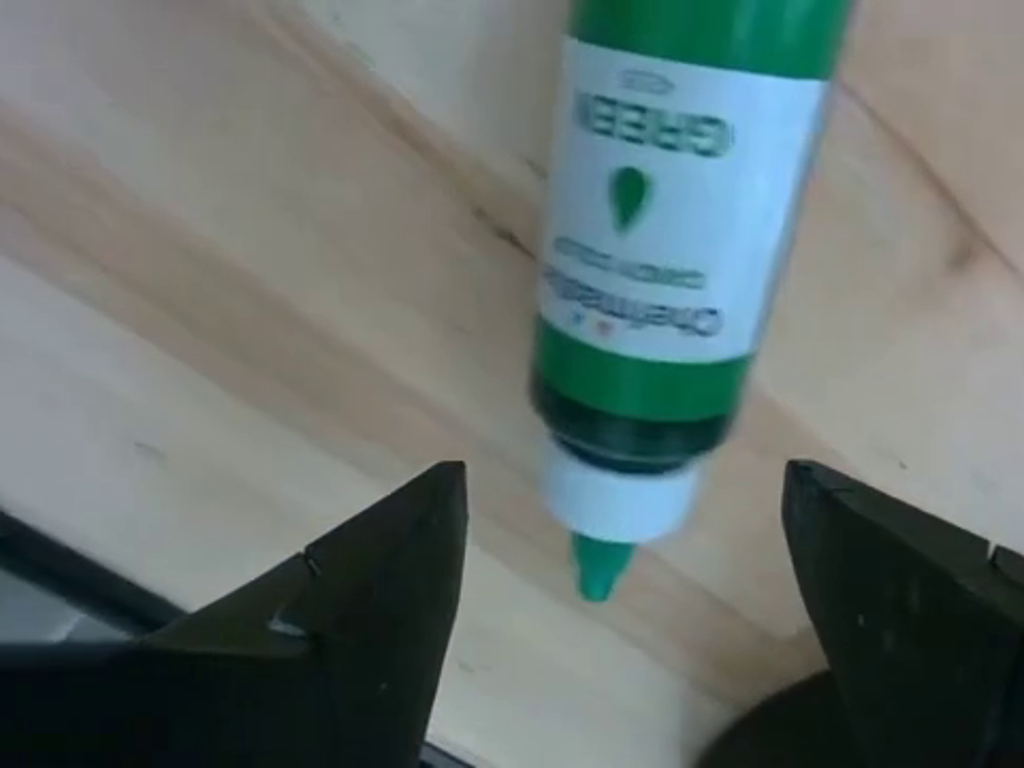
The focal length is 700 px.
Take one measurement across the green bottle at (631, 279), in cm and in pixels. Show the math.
Actual size ≈ 3.1 cm
Endpoints: (543, 259), (767, 311)
Size in pixels = √((767 − 543)² + (311 − 259)²) = 230 px
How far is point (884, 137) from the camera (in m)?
0.108
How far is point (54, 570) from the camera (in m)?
0.174
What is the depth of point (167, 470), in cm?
15.5
